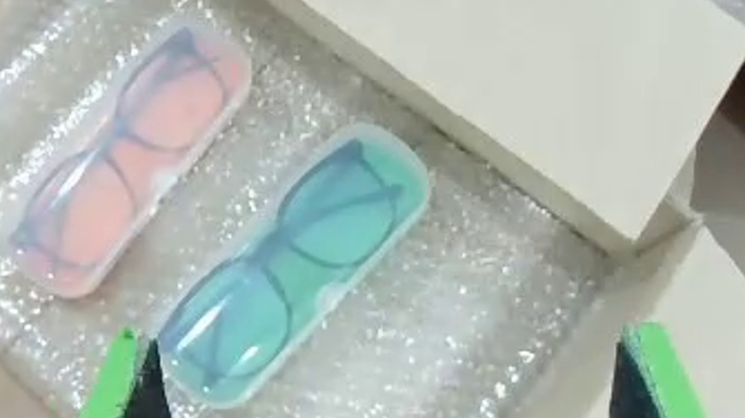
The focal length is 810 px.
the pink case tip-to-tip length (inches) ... 6.8
